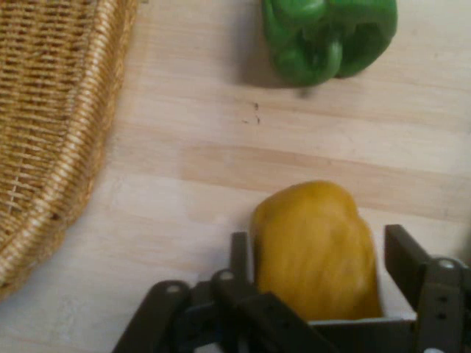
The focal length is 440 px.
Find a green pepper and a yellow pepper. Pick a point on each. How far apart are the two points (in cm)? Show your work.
Green pepper: at (327, 36), depth ≈ 21.6 cm
Yellow pepper: at (316, 250), depth ≈ 16.2 cm
Gap in the image plane ≈ 9.6 cm
Depth gap = 21.6 - 16.2 = 5.4 cm
Straight-line distance = sqrt(gap in the image plane^2 + depth gap^2) = sqrt(9.6^2 + 5.4^2) = 11.0 cm
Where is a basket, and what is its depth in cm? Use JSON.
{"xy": [43, 124], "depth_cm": 25.9}
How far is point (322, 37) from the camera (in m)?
0.217
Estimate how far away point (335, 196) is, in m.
0.174
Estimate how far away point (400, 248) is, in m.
0.155
